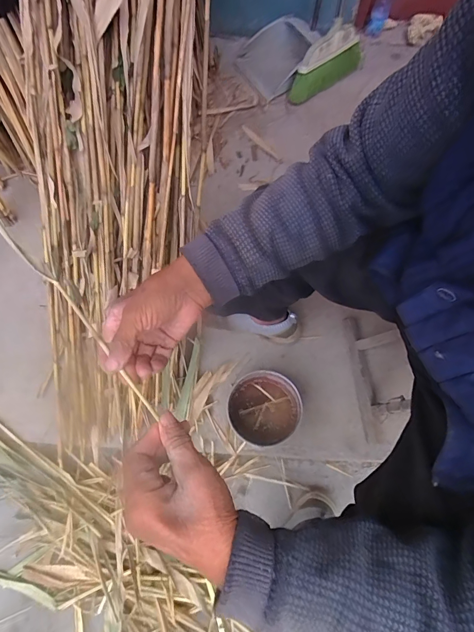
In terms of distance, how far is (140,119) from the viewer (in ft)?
1.838

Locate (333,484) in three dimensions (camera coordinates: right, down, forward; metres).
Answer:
(0.219, 0.383, 0.806)

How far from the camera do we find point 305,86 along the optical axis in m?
1.188

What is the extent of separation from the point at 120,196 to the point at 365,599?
0.603m

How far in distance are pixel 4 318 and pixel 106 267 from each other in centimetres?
49.5

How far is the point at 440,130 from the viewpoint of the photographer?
28.2 centimetres

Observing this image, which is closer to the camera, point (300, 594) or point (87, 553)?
point (300, 594)

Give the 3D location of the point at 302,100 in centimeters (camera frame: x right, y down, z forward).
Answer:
(22.2, -73.3, 121.1)

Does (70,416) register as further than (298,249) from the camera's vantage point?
Yes

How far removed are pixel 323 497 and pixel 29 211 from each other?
1.156 metres

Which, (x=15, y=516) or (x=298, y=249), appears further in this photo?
(x=15, y=516)

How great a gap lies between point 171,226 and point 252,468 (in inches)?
22.28

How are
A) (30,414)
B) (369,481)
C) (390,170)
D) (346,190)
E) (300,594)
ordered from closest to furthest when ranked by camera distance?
(300,594)
(390,170)
(346,190)
(369,481)
(30,414)

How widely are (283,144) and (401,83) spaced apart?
0.914m

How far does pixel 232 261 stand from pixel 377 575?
0.965 feet

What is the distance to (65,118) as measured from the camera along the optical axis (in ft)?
1.735

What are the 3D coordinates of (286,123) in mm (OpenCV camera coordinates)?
(164, -640, 1182)

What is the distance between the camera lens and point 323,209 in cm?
37.9

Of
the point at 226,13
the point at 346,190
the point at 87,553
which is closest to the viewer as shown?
the point at 346,190

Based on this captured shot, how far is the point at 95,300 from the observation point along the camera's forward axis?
0.668 metres

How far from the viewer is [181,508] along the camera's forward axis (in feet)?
0.900

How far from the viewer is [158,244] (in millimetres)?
646

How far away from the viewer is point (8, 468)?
78.9cm
